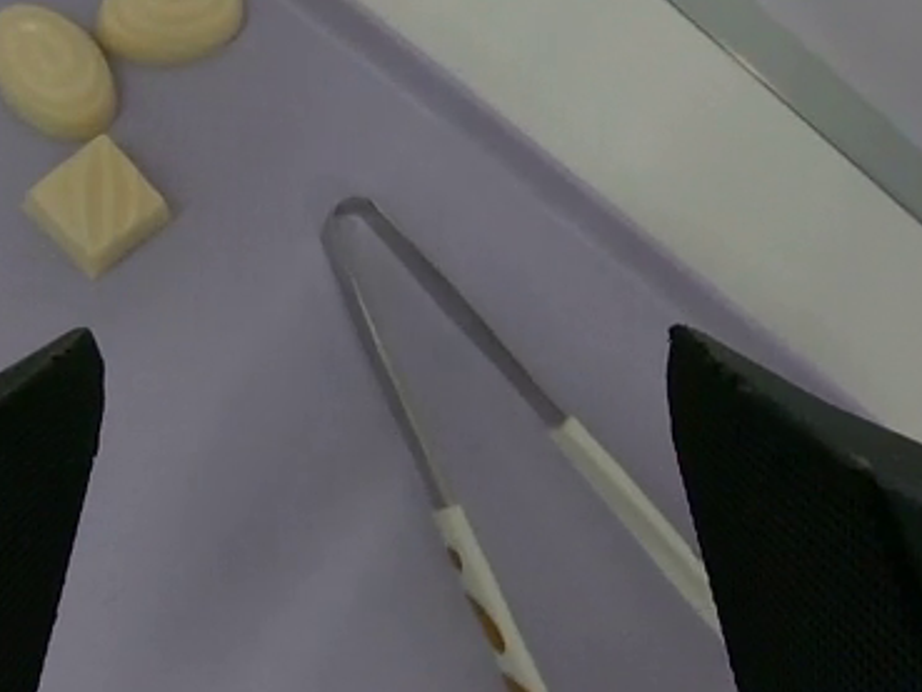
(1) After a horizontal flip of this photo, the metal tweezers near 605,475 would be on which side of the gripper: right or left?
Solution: left
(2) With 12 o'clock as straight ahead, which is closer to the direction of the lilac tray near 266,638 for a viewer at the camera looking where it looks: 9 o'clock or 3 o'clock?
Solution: 9 o'clock
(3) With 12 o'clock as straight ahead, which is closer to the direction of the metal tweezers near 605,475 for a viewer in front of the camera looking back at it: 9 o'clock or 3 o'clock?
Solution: 9 o'clock
